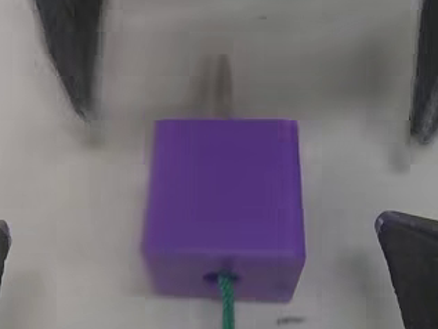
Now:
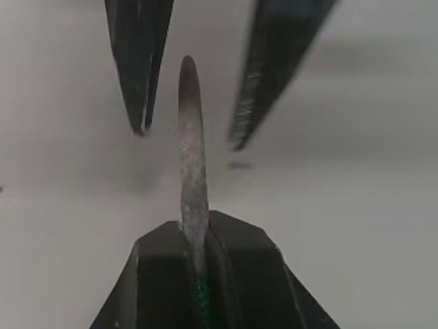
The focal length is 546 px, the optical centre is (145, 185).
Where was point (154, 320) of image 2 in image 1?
on the gripper
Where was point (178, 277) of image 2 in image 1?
on the gripper
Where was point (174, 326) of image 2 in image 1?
on the gripper
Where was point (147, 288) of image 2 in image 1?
on the gripper
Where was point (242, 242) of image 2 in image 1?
on the gripper
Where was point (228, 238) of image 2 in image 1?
on the gripper
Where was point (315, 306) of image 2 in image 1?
on the gripper
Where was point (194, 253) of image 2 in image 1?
on the gripper
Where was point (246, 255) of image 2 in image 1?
on the gripper
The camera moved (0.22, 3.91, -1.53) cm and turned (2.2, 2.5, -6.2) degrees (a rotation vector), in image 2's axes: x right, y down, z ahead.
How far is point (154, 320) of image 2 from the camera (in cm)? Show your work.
In image 1: it moves with the camera, so can't triangulate
Depth by eye ≈ 6.5 cm
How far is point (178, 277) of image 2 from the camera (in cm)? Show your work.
In image 1: it moves with the camera, so can't triangulate
Depth by eye ≈ 7.1 cm
